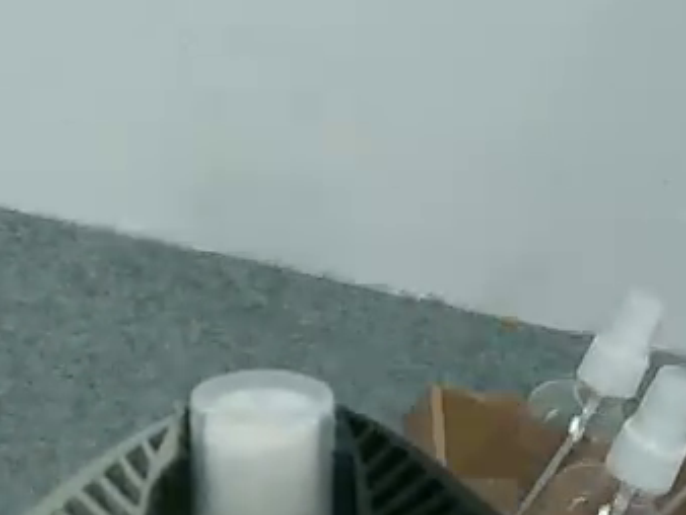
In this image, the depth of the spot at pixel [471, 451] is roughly 0.38 m.
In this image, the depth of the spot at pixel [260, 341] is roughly 0.40 m.
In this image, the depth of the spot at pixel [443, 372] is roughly 0.43 m.
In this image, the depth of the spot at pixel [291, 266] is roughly 0.47 m.
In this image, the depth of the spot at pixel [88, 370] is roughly 0.36 m.
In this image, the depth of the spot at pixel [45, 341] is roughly 0.36 m.
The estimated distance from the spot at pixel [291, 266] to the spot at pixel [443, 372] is 0.10 m.
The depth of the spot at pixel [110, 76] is 0.42 m.
